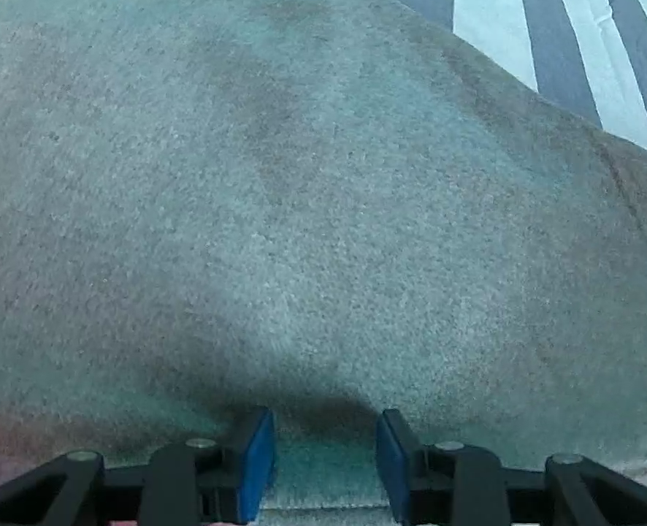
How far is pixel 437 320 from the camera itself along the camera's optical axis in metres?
0.177

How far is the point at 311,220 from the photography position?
18.3 cm

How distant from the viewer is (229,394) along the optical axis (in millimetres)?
149

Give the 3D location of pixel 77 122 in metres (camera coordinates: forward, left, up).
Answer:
(0.174, 0.087, 0.051)

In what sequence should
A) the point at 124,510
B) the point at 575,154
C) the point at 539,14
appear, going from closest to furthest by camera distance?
the point at 124,510 → the point at 575,154 → the point at 539,14

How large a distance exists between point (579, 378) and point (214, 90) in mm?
176

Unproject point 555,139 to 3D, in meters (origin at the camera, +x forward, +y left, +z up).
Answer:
(0.236, -0.110, 0.060)

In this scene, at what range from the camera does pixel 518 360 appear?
177 mm

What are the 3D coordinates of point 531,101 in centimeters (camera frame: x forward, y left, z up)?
(24.7, -10.3, 8.2)

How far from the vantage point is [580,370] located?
18.1cm

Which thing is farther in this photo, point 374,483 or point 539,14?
point 539,14

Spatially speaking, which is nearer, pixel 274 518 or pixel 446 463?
pixel 446 463

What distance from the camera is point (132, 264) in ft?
0.511

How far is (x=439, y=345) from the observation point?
17.3 centimetres

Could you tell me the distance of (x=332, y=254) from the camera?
0.180 meters

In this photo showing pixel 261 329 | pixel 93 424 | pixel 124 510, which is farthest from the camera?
pixel 261 329

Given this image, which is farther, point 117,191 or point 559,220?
point 559,220

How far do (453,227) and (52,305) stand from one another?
0.463 feet

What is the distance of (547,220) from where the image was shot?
0.688 ft

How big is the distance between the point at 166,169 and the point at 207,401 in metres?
0.079

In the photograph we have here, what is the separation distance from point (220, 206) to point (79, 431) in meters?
0.084

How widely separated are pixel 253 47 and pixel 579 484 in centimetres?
20.4

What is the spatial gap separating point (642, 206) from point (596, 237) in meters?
0.044
